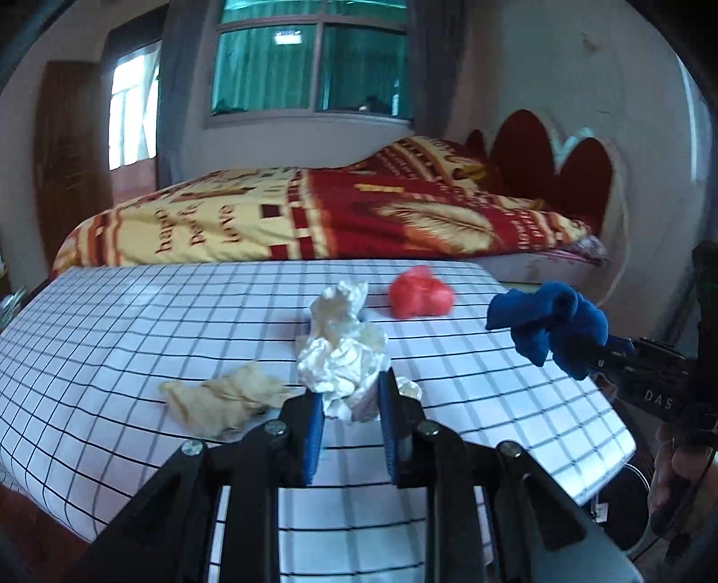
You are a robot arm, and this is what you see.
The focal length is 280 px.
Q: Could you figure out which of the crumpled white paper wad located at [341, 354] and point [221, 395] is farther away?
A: point [221, 395]
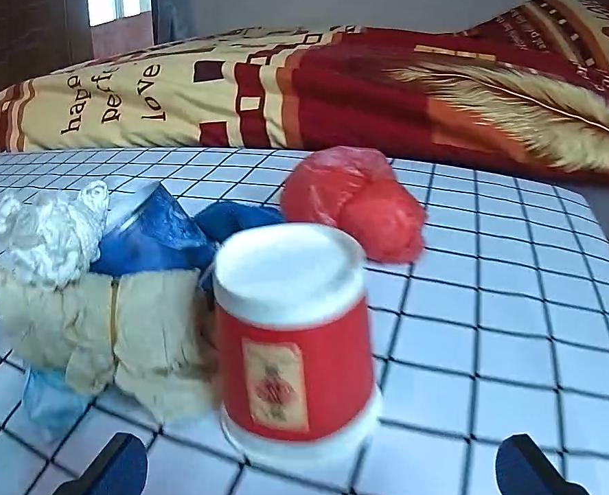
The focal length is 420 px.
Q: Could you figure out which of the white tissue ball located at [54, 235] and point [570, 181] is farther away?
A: point [570, 181]
